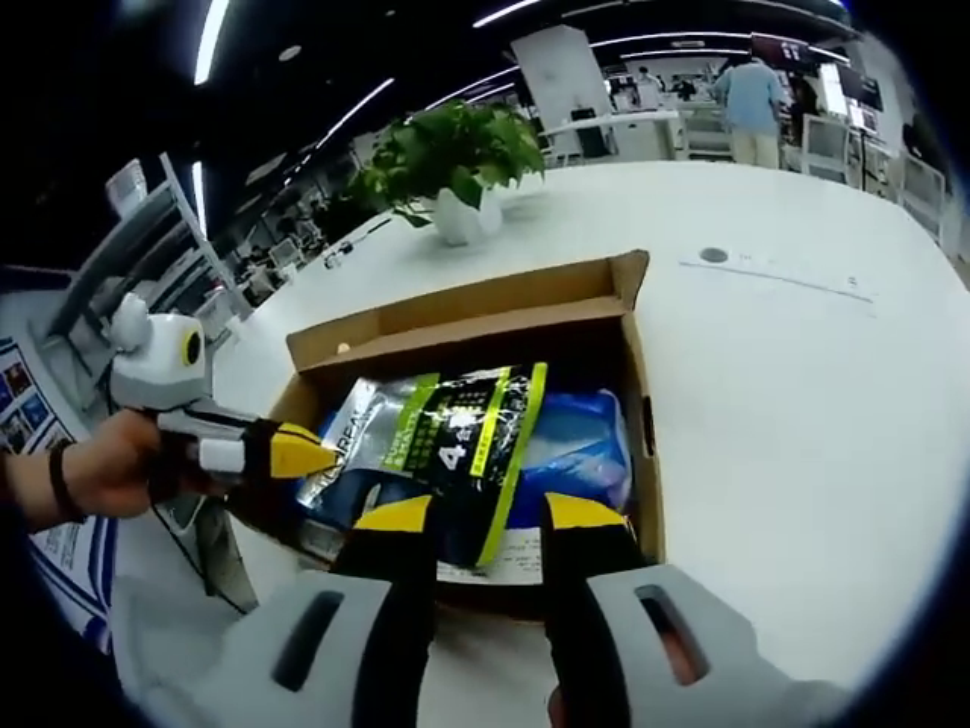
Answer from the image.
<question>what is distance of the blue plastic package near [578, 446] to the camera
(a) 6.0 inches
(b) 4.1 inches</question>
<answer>a</answer>
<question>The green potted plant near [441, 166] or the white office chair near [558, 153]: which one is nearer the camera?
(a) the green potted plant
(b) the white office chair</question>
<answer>a</answer>
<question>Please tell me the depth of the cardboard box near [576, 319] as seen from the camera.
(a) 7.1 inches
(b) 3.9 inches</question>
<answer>a</answer>
